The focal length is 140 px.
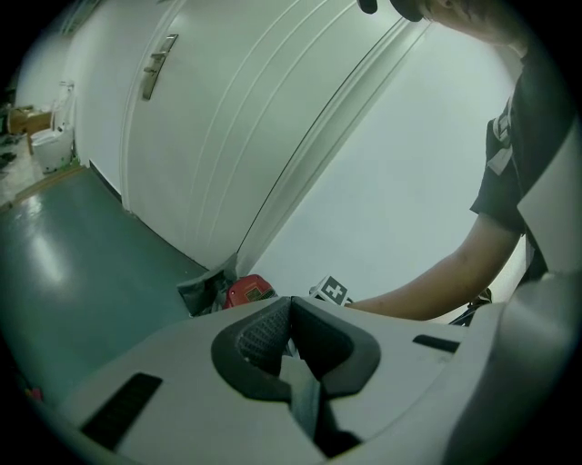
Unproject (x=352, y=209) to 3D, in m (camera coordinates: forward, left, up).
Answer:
(0.495, -0.231, 0.086)

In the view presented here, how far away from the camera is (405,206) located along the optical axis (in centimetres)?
45.5

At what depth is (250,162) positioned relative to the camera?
461 millimetres

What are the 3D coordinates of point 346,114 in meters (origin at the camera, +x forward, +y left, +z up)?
(0.339, -0.171, 0.370)

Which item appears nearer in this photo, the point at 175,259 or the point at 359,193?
the point at 359,193

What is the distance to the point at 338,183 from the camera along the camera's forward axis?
17.98 inches

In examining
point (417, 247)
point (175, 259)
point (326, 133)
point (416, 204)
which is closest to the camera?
point (326, 133)

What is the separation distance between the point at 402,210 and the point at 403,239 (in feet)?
0.490

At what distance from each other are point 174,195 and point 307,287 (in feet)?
2.873

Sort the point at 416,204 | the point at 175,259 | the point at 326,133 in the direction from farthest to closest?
1. the point at 175,259
2. the point at 416,204
3. the point at 326,133

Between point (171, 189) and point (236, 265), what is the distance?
54.9 cm

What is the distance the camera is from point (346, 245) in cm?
57.4

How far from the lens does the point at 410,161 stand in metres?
0.371

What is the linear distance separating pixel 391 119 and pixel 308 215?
46.1cm

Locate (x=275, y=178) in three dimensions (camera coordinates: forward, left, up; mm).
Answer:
(480, 58, 195)

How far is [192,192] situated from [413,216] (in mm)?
996

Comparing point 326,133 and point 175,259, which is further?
point 175,259

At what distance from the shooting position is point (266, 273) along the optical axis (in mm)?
718

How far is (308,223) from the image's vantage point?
21.56 inches

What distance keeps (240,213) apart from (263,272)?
338 mm

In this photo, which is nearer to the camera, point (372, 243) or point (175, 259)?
point (372, 243)

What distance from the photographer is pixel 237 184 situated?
0.510m

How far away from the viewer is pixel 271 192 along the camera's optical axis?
50.7 cm
